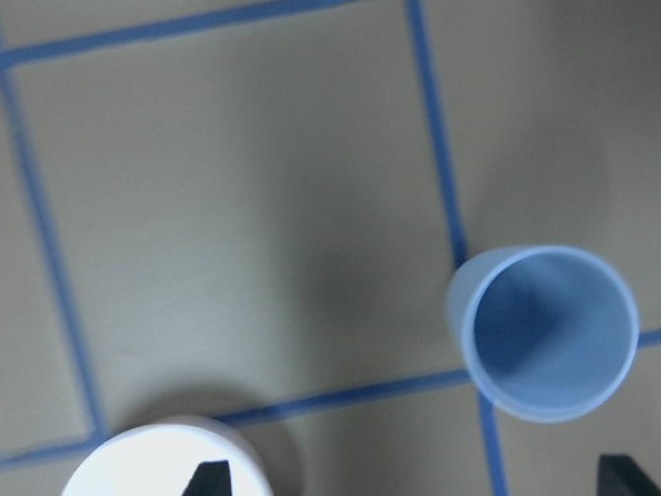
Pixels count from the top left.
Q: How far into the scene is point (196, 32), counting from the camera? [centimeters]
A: about 32.8 centimeters
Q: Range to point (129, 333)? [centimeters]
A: about 35.8 centimeters
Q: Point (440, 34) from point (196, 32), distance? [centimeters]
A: about 13.1 centimeters
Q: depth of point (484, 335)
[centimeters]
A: about 35.0 centimeters
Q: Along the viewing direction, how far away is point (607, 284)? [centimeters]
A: about 32.1 centimeters
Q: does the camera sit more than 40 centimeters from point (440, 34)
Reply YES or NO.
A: NO
